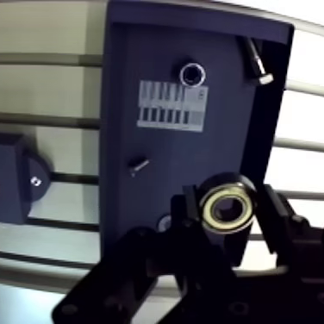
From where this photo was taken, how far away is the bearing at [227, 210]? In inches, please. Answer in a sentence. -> The camera is separated from the bearing at [227, 210] by 7.2 inches.
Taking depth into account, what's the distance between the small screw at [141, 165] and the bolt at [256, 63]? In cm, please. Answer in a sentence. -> The 3D distance between the small screw at [141, 165] and the bolt at [256, 63] comes to 11.7 centimetres.
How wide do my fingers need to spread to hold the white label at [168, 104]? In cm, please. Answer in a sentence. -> The true width of the white label at [168, 104] is 3.6 centimetres.
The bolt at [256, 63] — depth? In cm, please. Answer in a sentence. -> Looking through the camera, the bolt at [256, 63] is about 22.2 centimetres away.
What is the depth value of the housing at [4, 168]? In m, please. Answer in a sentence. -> The camera is separated from the housing at [4, 168] by 0.239 metres.
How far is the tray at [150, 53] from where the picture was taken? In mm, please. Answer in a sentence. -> The tray at [150, 53] appears at a camera distance of 227 millimetres.
